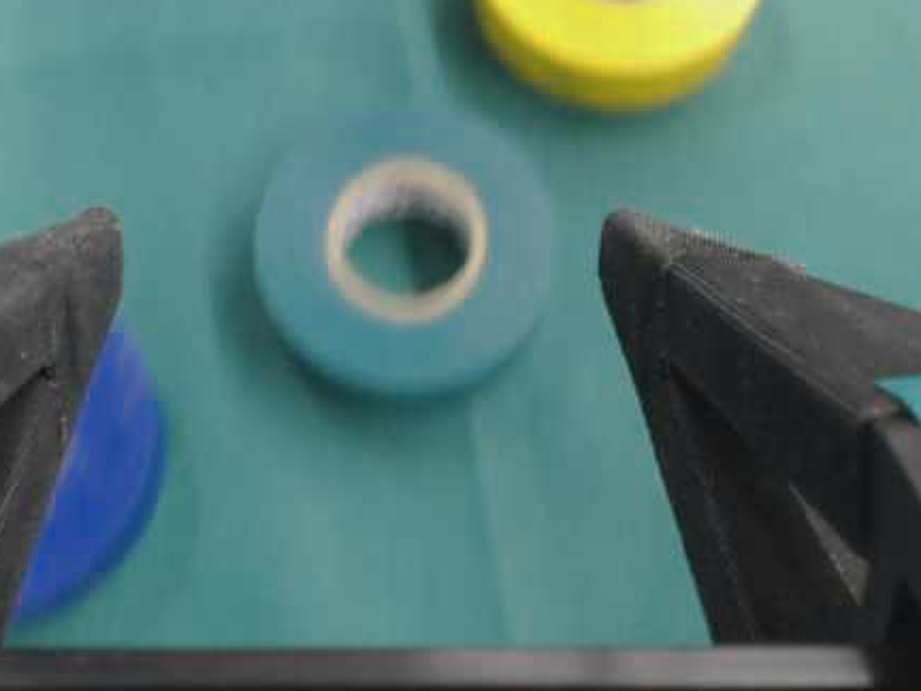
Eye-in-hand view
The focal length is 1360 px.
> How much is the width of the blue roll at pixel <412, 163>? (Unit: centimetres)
approximately 6.9cm
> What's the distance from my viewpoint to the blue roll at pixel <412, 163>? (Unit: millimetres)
approximately 324mm
